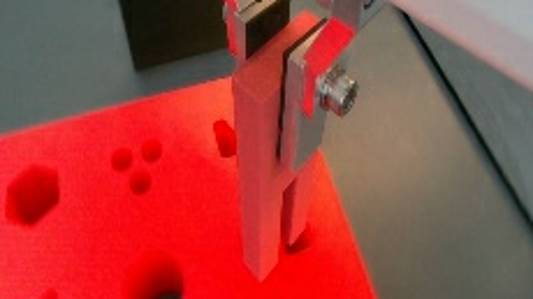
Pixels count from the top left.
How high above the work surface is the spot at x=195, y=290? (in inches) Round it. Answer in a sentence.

Its height is 2 inches.

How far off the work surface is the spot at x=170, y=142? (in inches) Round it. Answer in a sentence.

It's 2 inches up.

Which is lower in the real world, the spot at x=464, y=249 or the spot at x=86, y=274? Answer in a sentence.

It's the spot at x=464, y=249.

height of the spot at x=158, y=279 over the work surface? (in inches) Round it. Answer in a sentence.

It's 1 inch up.

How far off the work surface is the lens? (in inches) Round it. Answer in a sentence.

It's 10 inches up.

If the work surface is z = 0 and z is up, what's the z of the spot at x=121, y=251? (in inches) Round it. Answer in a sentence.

Its height is 2 inches.

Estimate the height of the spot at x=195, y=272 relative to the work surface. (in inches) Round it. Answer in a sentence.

It's 2 inches up.

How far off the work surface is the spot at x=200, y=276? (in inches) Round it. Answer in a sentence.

Its height is 2 inches.

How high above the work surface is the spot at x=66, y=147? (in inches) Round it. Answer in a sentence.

Its height is 2 inches.

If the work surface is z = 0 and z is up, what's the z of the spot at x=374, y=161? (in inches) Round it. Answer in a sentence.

Its height is 0 inches.

